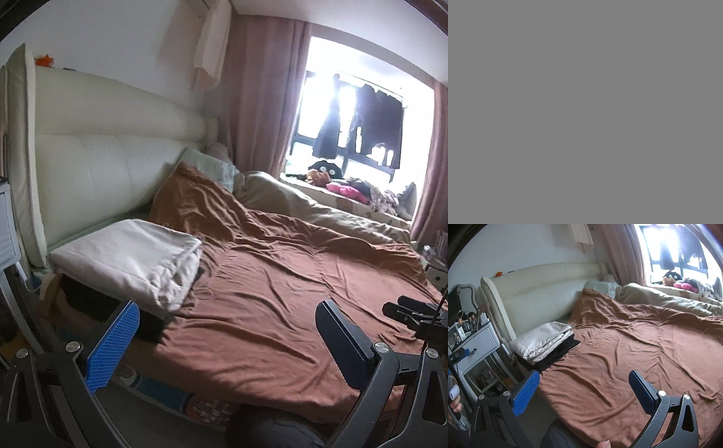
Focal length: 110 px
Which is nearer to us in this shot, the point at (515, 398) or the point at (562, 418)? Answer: Between the point at (515, 398) and the point at (562, 418), the one more in the foreground is the point at (515, 398).
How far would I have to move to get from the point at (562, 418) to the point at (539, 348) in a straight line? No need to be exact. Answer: The point at (562, 418) and the point at (539, 348) sit about 301 mm from each other.
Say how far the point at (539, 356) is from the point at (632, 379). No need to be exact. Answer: Straight-line distance, the point at (539, 356) to the point at (632, 379): 387 mm.
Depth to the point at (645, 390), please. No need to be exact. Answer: Along the camera's viewing axis, the point at (645, 390) is 75 mm out.
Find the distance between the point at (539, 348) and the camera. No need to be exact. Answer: Along the camera's viewing axis, the point at (539, 348) is 430 mm out.
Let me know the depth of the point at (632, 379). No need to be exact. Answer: The distance between the lens and the point at (632, 379) is 100 mm.
